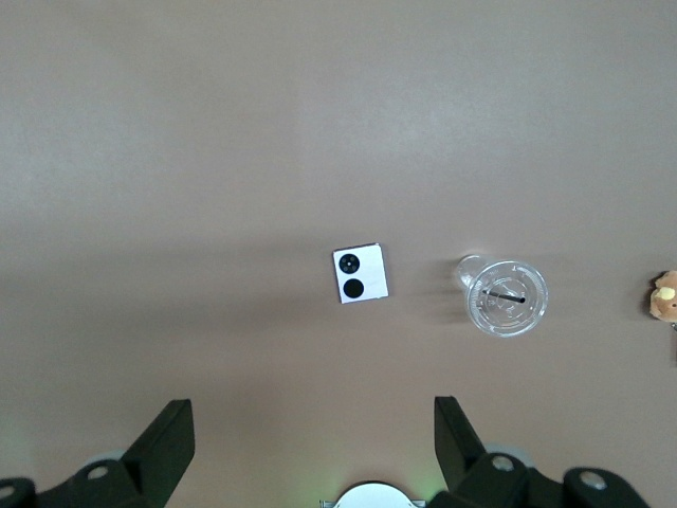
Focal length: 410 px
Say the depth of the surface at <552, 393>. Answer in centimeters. ~67.3cm
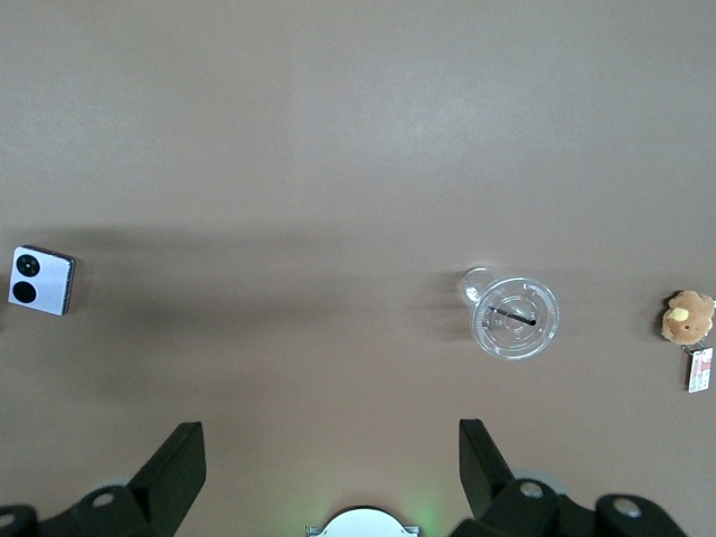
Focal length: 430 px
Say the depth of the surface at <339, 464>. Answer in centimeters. ~68.4cm
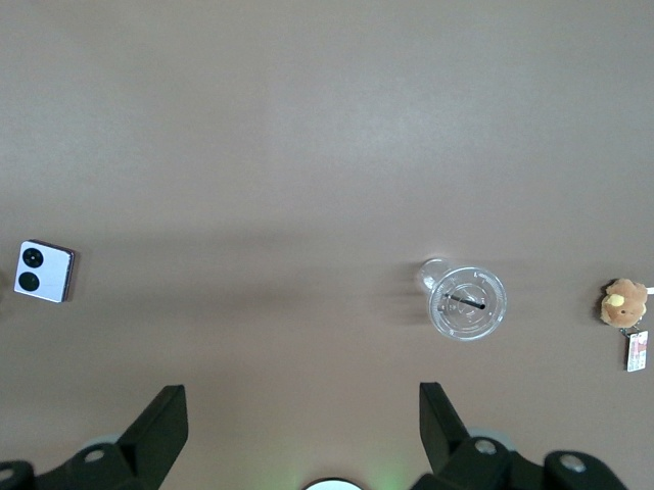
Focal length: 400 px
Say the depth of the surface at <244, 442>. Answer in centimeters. ~68.4cm
